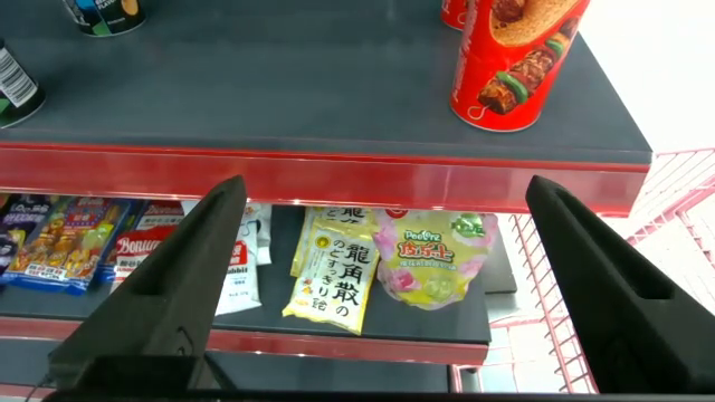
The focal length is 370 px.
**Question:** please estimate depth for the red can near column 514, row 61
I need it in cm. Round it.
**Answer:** 21

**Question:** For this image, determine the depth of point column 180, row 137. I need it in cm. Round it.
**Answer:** 26

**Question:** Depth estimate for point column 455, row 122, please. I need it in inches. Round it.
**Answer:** 10

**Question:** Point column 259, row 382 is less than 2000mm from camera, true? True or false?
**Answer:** True

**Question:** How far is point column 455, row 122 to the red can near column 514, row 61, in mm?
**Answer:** 58

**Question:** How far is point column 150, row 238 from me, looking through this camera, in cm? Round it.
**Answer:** 65

